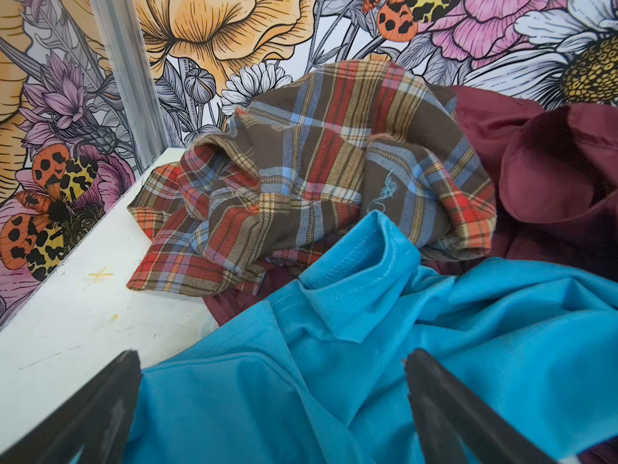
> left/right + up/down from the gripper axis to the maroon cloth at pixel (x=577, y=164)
right 205 mm, then up 32 mm
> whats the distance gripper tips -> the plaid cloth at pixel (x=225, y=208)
approximately 118 mm
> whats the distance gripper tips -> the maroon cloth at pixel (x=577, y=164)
approximately 235 mm
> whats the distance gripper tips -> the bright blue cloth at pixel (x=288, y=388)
approximately 79 mm
